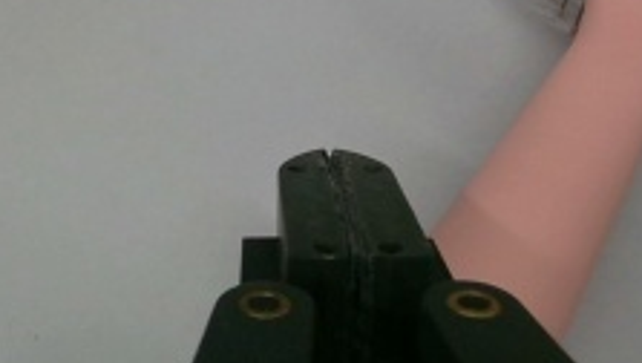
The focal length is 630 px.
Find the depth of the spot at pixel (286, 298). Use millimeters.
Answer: approx. 73mm
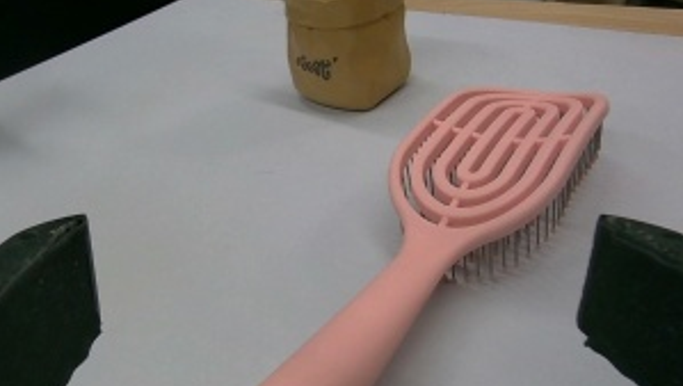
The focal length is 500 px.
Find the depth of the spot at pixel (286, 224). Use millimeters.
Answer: approx. 253mm
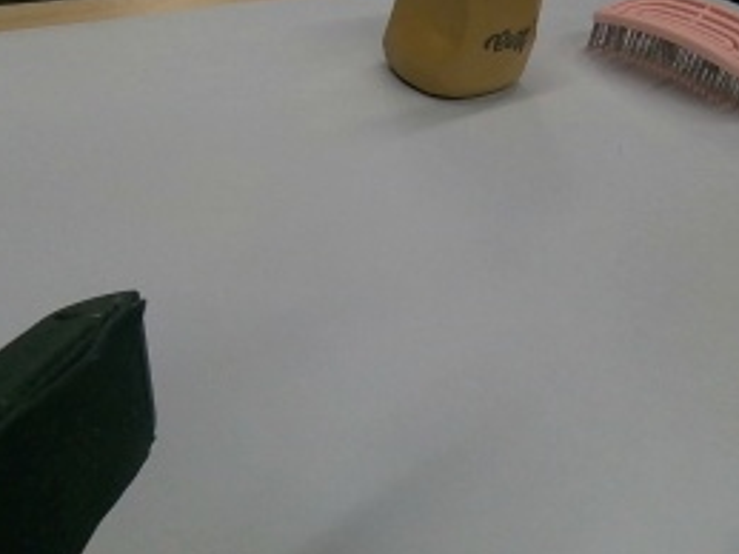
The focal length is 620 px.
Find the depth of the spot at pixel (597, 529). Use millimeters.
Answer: approx. 159mm
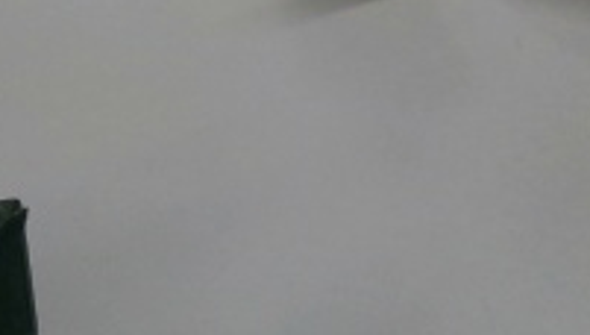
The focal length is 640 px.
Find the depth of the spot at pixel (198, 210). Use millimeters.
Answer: approx. 201mm
